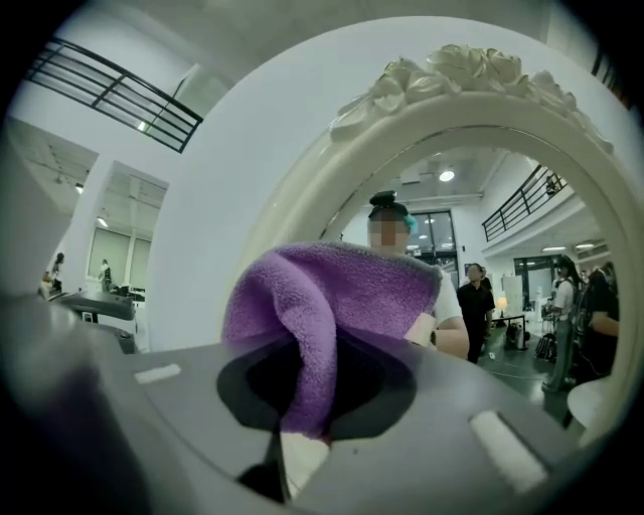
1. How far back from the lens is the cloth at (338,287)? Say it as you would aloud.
four inches
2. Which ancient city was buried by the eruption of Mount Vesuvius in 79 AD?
Pompeii was buried by the eruption of Mount Vesuvius in 79 AD.
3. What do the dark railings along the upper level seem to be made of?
Metal
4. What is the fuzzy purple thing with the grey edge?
A towel or cleaning cloth
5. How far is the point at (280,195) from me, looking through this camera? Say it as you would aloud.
four inches
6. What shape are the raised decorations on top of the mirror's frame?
Flowers and leaves
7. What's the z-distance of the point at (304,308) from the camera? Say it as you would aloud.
three inches
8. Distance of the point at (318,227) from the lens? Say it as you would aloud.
four inches
